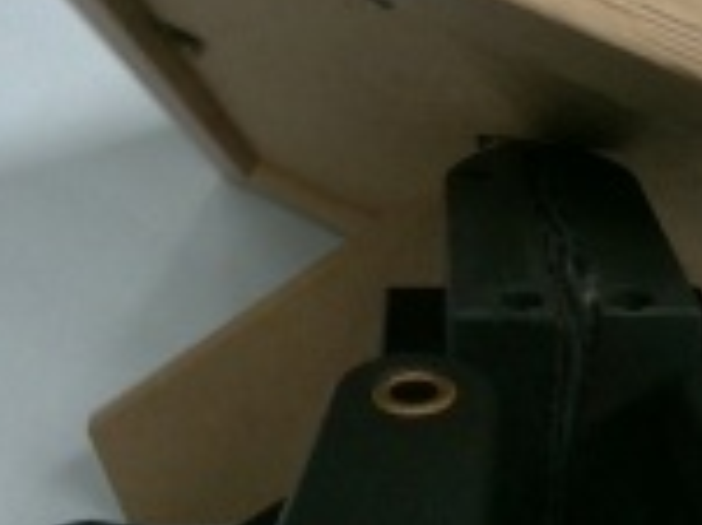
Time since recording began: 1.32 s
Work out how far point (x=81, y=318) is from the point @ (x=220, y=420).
5.1 cm
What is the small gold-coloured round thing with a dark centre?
A metal ring around a hole
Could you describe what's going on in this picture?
Dark gripper parts fill the lower right, close to some light brown, wood-like panels. The panels meet at an angle, and a plain pale grey-blue surface lies behind them. The picture is rather dim and blurry.
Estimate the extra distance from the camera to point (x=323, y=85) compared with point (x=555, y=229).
3.8 cm
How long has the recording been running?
1.32 s
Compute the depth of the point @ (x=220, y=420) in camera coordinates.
14.1 cm
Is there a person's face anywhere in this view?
No, there isn't a face in view.
